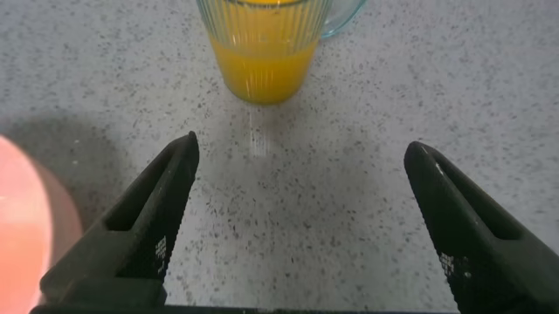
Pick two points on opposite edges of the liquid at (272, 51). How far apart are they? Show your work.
Physical size ≈ 6.3 cm
Edge pixels: (214, 51), (312, 52)
Size in the image = √((312 − 214)² + (52 − 51)²) = 98 px
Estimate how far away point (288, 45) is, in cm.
15.9
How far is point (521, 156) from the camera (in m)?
0.229
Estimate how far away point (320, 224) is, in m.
0.204
